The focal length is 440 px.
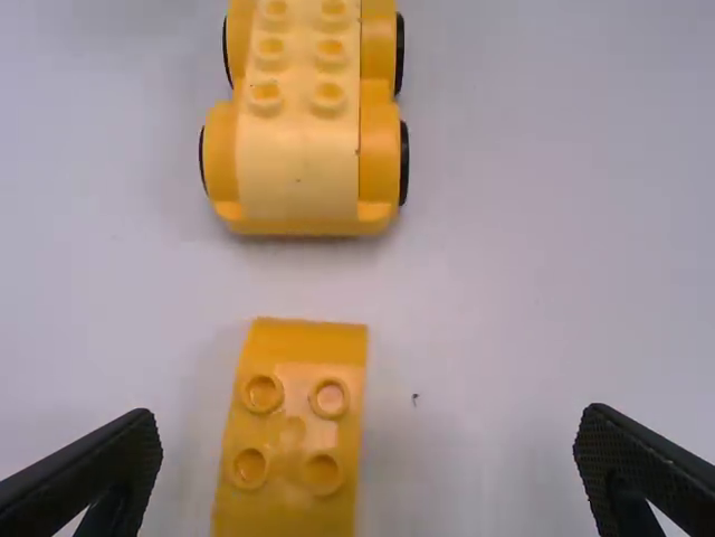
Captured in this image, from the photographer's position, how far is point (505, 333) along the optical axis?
132 mm

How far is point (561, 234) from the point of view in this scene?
5.76 inches

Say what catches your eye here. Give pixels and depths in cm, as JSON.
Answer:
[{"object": "small orange block", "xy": [292, 436], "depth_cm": 9.8}]

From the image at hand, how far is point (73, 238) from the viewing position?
0.466 ft

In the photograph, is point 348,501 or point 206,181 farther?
point 206,181

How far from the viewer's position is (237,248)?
0.14 meters

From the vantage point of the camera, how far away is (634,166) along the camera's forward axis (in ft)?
0.52

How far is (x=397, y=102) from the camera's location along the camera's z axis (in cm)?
16.7

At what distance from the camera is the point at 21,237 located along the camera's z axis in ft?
0.47

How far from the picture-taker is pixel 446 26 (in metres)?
0.18

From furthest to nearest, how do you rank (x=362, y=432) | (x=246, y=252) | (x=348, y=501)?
(x=246, y=252)
(x=362, y=432)
(x=348, y=501)

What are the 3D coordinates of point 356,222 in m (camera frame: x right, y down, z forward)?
(-0.003, -0.014, 0.124)

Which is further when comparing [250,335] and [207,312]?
[207,312]

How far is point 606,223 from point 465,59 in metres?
0.09

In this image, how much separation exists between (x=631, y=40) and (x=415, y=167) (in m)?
0.12

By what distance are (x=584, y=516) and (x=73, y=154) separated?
0.20 metres

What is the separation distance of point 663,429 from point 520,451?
0.04 meters

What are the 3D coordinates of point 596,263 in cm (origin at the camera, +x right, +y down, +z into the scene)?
(7.5, -0.3, 14.2)
